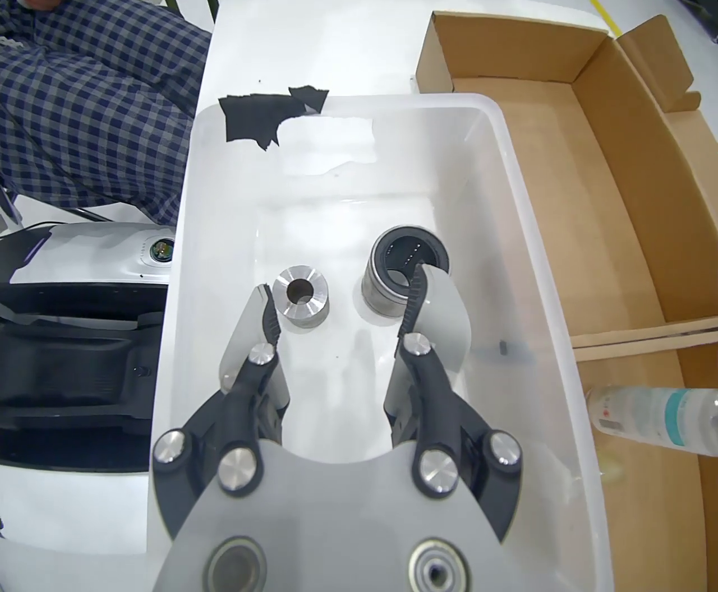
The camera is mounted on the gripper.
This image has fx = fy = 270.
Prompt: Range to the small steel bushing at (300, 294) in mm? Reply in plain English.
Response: It's 184 millimeters away.

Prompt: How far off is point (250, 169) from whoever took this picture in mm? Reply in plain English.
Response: Around 203 millimeters.

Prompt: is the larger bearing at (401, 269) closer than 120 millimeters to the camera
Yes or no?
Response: no

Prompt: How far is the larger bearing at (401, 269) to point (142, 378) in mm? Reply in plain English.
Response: Estimated: 557 millimeters.

